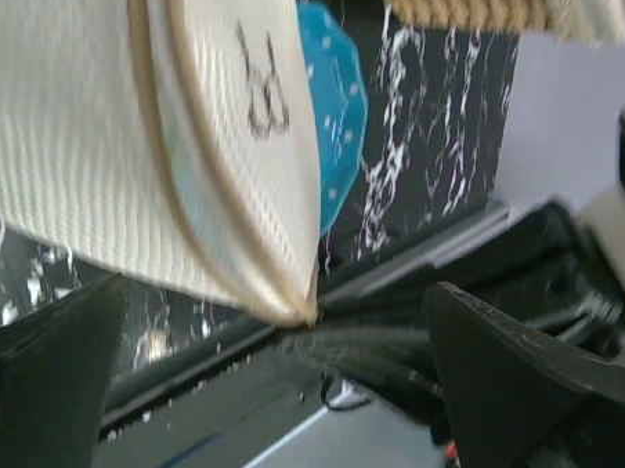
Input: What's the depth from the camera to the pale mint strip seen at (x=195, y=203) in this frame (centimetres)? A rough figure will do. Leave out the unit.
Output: 16
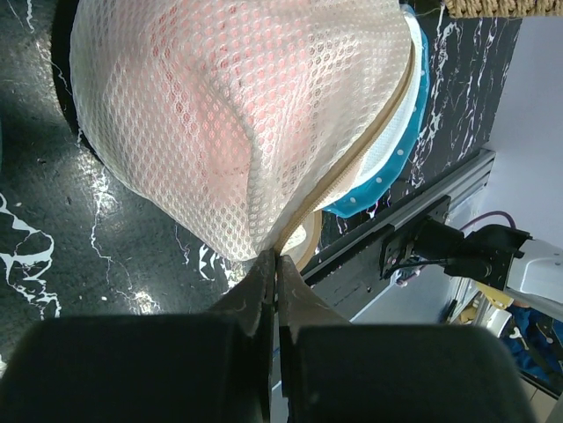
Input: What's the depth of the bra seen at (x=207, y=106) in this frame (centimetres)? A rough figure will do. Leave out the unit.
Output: 13
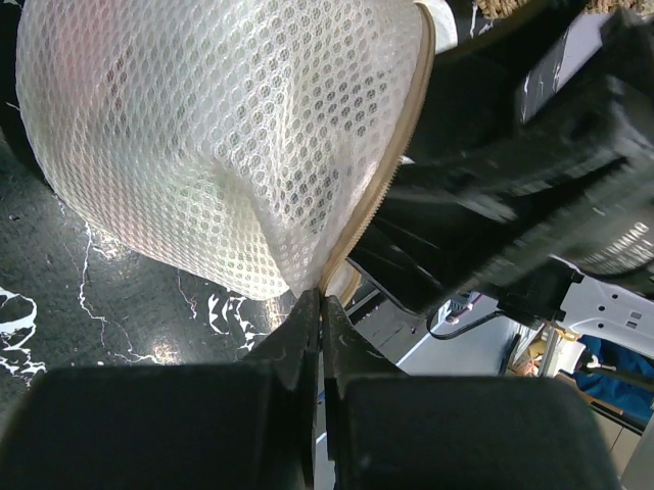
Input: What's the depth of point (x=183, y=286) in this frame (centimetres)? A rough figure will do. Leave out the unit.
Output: 26
